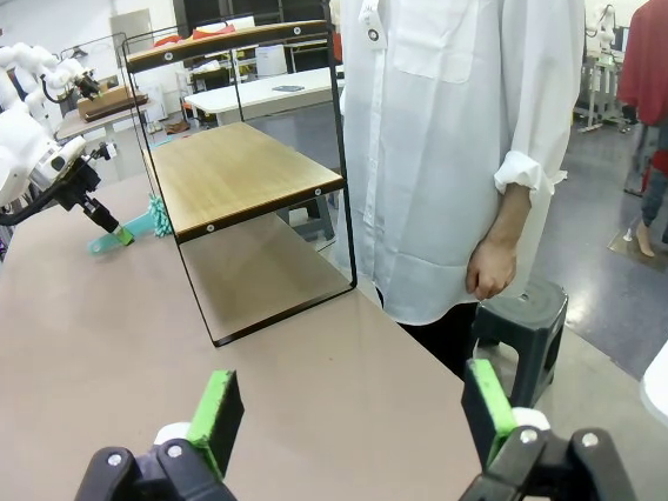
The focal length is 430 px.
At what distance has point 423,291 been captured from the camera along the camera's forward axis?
726 mm

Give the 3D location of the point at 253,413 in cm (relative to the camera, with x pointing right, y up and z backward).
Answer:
(-8.4, -16.9, -41.1)

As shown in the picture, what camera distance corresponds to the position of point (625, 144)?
3.248 m

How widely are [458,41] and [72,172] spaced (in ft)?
2.159

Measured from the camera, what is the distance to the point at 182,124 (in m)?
5.404

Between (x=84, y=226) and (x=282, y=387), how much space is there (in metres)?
0.693

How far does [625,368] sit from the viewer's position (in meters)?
1.266

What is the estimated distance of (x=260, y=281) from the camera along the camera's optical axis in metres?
0.612

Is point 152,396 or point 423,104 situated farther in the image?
point 423,104

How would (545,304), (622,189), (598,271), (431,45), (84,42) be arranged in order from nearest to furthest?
(431,45), (545,304), (598,271), (622,189), (84,42)

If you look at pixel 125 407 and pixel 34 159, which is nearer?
pixel 125 407

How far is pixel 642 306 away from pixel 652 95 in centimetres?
96.8

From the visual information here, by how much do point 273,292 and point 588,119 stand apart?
4.188m

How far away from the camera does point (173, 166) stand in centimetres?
60.9

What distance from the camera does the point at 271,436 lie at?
385 millimetres

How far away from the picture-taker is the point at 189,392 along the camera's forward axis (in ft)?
1.449

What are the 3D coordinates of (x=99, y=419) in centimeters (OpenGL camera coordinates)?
(-27.0, -19.3, -40.7)

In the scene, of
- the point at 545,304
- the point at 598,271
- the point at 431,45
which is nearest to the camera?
the point at 431,45

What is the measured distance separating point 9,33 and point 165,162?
20.023 feet

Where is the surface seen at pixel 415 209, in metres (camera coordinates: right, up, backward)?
(0.130, 0.065, -0.661)

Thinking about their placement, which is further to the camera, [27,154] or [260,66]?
[260,66]

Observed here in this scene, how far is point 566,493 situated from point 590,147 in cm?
392.5

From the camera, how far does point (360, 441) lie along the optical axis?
373mm
